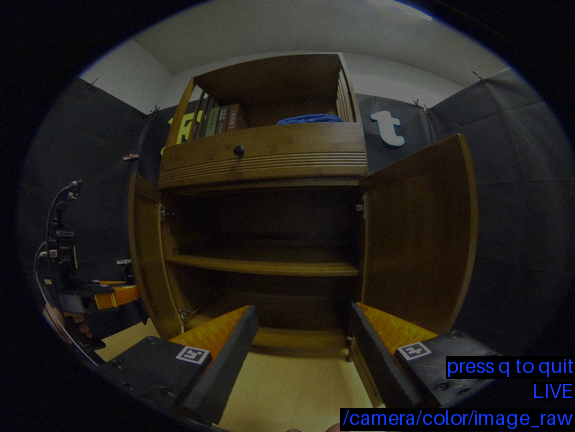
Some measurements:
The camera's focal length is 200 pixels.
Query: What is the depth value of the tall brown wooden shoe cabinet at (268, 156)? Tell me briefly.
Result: The depth is 41.7cm.
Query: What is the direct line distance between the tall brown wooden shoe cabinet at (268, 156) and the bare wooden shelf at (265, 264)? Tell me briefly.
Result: It's about 31.5cm.
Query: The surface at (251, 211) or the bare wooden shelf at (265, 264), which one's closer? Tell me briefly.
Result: The bare wooden shelf at (265, 264) is nearer the lens.
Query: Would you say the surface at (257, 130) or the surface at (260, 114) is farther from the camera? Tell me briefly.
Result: It would be the surface at (260, 114).
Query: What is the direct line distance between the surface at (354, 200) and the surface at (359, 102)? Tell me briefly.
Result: My estimate is 97.8cm.
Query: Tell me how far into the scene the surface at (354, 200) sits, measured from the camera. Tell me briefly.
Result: Roughly 48.8cm.
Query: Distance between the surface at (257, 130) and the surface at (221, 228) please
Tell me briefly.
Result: My estimate is 54.1cm.
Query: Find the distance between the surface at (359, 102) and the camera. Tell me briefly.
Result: Roughly 98.5cm.
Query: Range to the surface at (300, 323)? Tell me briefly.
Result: That's 62.2cm.
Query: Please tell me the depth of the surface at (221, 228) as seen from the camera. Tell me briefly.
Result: 82.0cm from the camera.
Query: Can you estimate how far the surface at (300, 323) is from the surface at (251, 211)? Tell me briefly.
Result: About 55.4cm.
